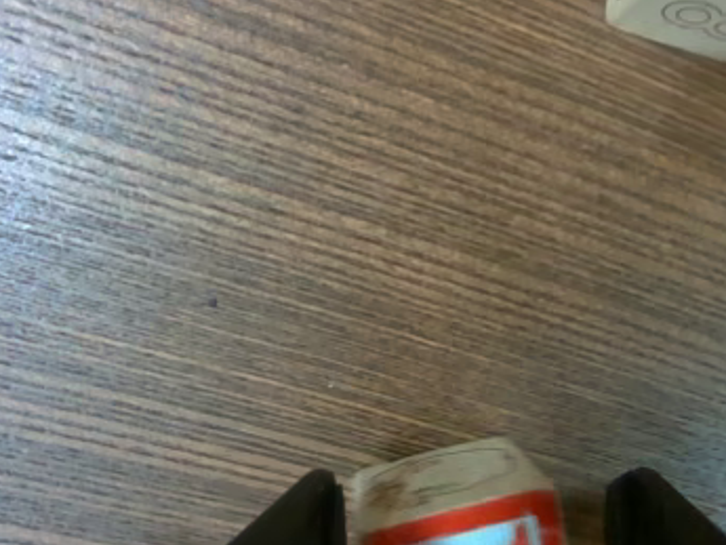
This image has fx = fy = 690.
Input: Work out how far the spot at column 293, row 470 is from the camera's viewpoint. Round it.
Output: Approximately 13 cm.
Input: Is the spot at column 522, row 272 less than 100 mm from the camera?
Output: No
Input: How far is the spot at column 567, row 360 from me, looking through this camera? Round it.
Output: Roughly 13 cm from the viewpoint.
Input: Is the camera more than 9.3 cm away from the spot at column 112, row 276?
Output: Yes
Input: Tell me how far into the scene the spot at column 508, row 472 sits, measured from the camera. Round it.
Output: I'd say 11 cm.
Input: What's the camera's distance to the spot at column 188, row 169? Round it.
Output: 13 cm, roughly.
